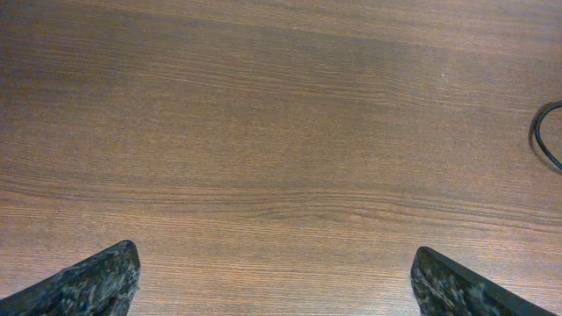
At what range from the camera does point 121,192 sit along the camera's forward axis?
13.56 inches

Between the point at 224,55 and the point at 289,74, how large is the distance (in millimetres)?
95

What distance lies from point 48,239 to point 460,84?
58.9cm

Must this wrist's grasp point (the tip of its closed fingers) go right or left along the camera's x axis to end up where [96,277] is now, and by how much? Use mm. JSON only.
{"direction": "left", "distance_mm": 46}

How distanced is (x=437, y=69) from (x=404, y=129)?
0.12 meters

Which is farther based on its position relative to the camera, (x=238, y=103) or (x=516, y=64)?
(x=516, y=64)

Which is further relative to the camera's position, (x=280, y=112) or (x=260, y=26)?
(x=260, y=26)

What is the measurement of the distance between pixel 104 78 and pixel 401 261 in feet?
1.49

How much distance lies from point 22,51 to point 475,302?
0.53 meters

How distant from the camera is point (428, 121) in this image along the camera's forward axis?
41.2cm

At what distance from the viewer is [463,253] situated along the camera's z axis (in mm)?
371

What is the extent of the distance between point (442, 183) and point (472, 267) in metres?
0.11

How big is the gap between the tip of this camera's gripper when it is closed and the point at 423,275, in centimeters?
4.7

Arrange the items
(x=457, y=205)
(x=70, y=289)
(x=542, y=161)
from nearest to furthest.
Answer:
(x=70, y=289)
(x=457, y=205)
(x=542, y=161)

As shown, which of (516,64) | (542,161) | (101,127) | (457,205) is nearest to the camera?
(101,127)

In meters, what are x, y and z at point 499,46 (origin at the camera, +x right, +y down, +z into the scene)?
(0.353, -0.181, 0.458)

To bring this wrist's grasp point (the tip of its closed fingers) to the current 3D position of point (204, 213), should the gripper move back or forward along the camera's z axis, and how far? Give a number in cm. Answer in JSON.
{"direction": "forward", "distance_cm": 25.3}

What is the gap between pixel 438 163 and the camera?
39.7cm

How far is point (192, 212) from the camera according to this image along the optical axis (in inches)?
13.68

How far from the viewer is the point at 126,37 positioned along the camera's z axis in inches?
15.48

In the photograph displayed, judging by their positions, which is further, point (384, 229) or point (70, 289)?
point (384, 229)

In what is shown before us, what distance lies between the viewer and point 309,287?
341mm

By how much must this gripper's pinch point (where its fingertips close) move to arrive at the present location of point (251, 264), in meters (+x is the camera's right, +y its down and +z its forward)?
(-0.035, 0.093, 0.245)

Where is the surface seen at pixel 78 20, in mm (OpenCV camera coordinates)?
(-282, -192, 392)

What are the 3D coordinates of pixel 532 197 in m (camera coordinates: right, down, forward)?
(0.356, 0.056, 0.400)

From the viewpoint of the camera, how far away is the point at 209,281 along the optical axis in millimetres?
331

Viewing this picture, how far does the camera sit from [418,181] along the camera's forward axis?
38.8 centimetres
